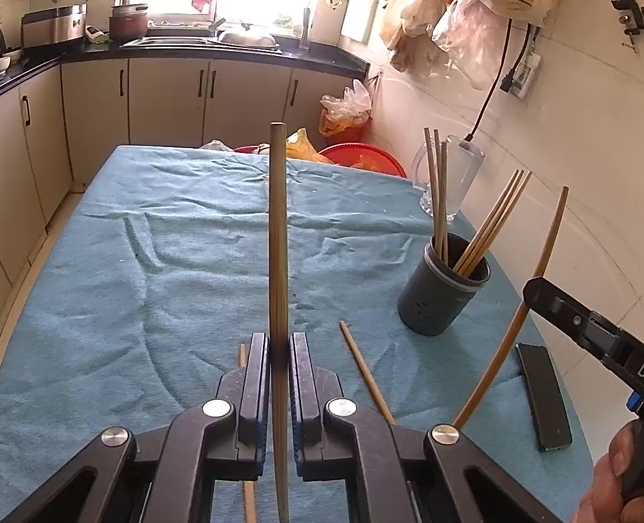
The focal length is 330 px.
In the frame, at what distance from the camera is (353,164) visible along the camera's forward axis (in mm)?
1047

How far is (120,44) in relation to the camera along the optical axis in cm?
110.0

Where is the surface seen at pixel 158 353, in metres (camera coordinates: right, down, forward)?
(-0.148, 0.085, 0.269)

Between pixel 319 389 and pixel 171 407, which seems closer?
pixel 319 389

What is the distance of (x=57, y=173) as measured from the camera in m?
1.167

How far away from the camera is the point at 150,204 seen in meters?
0.415

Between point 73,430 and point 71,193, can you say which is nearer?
point 73,430

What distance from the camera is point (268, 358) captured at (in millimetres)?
105

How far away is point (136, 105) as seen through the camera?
3.940 feet

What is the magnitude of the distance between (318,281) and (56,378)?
0.306 m

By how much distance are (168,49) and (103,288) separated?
4.197 ft

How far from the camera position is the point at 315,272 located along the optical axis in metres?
0.407

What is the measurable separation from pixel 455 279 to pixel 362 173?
0.392 metres

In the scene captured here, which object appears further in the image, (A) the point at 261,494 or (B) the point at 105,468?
(A) the point at 261,494

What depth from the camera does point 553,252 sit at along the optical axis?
540mm

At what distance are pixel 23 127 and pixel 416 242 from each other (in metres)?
1.374

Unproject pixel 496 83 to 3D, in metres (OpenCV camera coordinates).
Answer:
(0.437, -0.420, 0.637)

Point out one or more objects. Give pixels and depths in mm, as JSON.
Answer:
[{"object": "cloth", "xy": [336, 383], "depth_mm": 94}]
